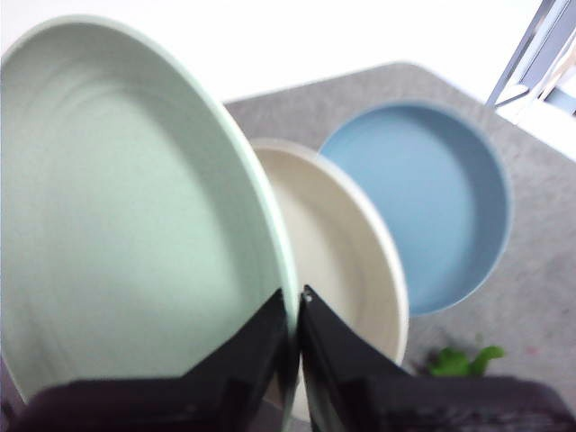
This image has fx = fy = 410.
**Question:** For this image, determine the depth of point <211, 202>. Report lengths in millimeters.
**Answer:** 151 millimeters

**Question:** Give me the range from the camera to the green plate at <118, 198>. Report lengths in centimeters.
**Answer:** 16.9 centimeters

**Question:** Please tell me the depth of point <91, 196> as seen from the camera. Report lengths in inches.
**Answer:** 6.9 inches

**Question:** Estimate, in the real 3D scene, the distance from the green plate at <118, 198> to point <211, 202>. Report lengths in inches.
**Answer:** 1.8 inches

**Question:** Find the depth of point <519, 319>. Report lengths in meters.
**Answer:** 0.465 meters

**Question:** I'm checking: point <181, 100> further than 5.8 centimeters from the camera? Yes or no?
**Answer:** yes

